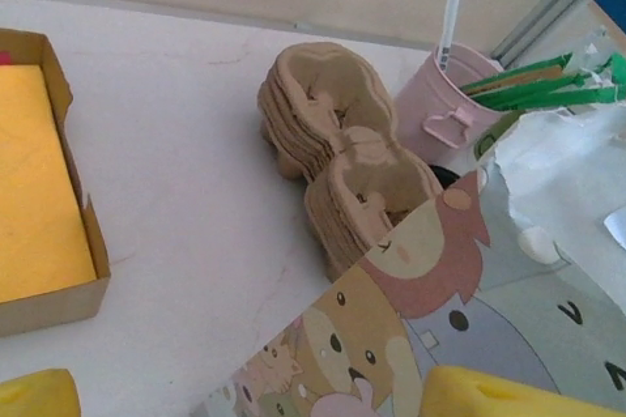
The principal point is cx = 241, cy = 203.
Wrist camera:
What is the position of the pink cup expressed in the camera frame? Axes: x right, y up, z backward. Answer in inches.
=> (7.3, 3.0, -18.7)
